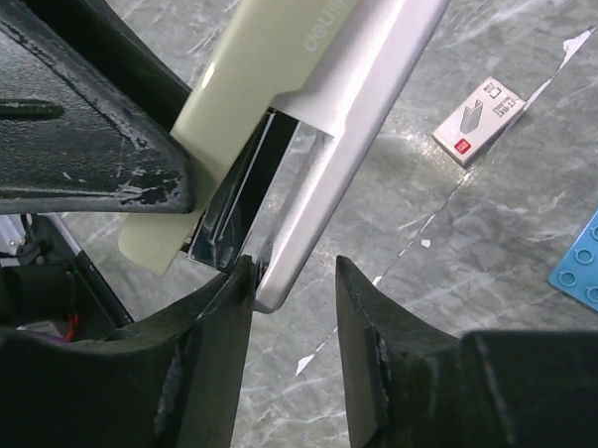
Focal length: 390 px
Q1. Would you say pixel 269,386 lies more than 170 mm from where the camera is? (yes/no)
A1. Yes.

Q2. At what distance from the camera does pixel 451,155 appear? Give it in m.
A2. The depth is 0.271 m.

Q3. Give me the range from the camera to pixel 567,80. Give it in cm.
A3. It's roughly 24.7 cm from the lens.

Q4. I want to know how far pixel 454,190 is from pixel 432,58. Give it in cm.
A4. Roughly 10.1 cm in a straight line.

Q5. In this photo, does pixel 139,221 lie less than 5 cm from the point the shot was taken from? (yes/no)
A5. No.

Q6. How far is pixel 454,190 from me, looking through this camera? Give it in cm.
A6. 27.6 cm.

